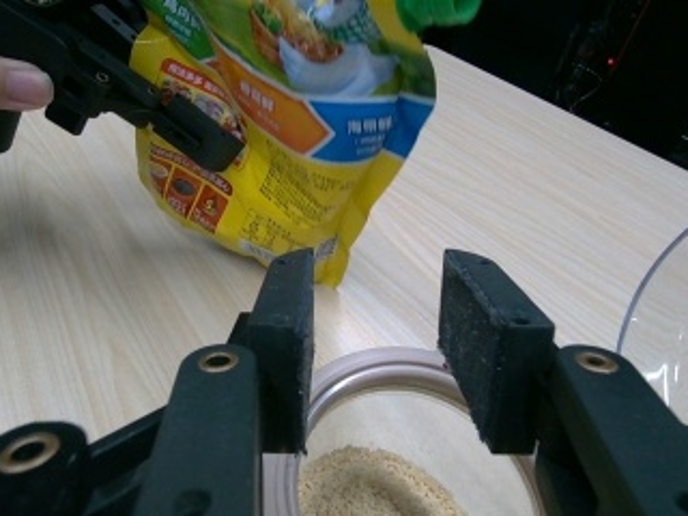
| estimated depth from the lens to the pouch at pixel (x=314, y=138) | 7.8 inches |
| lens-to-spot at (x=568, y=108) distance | 70.7 inches |
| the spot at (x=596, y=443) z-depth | 2.2 inches |
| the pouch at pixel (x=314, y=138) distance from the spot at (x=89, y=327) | 6.1 inches |
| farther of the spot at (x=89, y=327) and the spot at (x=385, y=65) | the spot at (x=89, y=327) |
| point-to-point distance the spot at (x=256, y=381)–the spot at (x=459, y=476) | 6.9 inches |
